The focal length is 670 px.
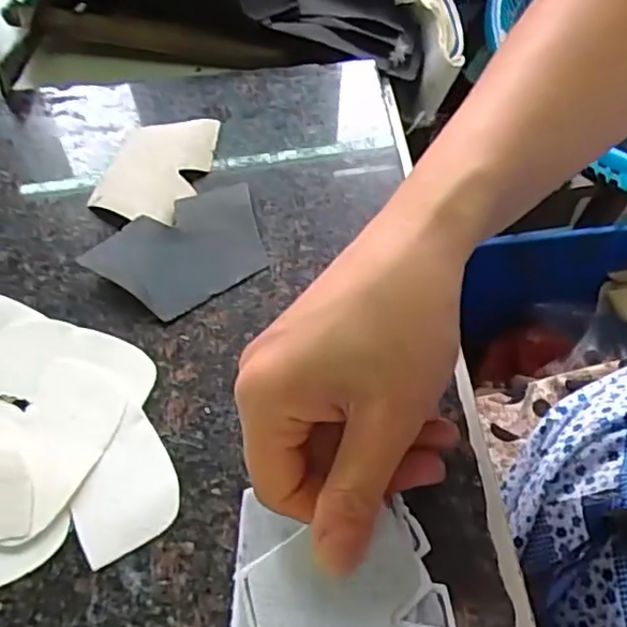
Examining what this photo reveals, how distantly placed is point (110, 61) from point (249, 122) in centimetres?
15.1

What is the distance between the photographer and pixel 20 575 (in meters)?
0.270

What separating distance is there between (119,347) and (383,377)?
152mm

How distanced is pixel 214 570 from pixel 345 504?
70 mm

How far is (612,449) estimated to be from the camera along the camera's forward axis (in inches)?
14.65

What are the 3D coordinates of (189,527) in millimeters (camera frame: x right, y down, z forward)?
(-52, 90, 280)

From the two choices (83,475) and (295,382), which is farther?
(83,475)

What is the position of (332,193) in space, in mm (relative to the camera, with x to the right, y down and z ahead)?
(11, -70, 387)

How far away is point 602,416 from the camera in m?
0.397

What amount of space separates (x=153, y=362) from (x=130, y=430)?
3.7 cm

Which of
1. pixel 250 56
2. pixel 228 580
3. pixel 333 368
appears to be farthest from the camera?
pixel 250 56

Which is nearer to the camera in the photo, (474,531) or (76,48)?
(474,531)

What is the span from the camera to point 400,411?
0.777 ft

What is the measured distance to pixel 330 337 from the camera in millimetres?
234

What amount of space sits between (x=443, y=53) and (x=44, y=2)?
0.944 feet

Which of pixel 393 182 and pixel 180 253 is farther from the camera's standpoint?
pixel 393 182

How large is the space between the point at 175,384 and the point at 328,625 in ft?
0.435

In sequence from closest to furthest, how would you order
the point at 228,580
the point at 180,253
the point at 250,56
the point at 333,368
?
the point at 333,368 → the point at 228,580 → the point at 180,253 → the point at 250,56

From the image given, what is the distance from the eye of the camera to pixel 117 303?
1.131 feet

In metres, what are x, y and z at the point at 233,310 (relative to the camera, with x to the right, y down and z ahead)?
(-0.041, -0.002, 0.343)

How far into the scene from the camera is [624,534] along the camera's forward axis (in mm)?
330

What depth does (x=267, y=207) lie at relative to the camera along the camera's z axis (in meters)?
0.381

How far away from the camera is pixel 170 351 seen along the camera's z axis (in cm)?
33.0
